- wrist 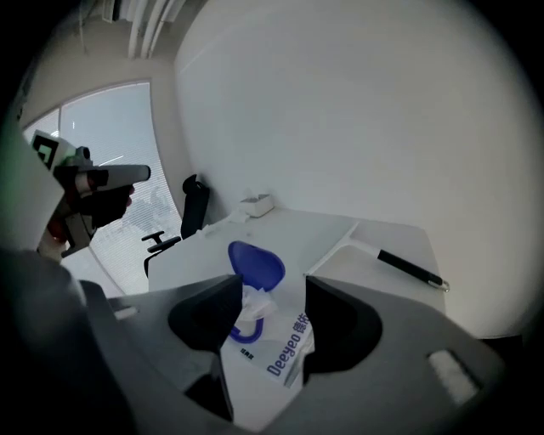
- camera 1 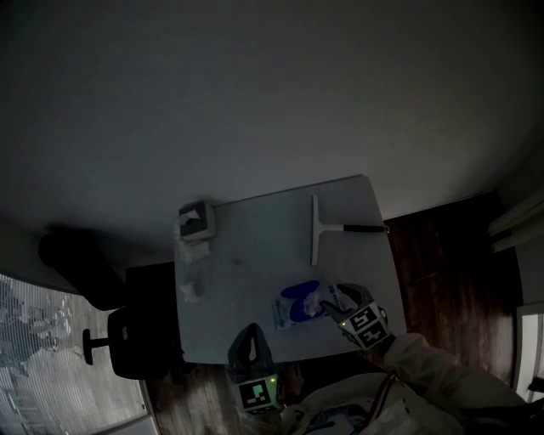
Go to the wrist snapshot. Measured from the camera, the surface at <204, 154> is 87.0 cm away.
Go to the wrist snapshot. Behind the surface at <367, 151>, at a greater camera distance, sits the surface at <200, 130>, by 50.1 cm.
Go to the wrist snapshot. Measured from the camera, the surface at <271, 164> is 51.5 cm away.
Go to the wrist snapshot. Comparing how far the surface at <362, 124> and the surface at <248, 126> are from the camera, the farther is the surface at <248, 126>.
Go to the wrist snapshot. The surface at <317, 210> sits 47.0 cm from the camera.
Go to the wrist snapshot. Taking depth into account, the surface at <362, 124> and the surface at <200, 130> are 102.6 cm apart.
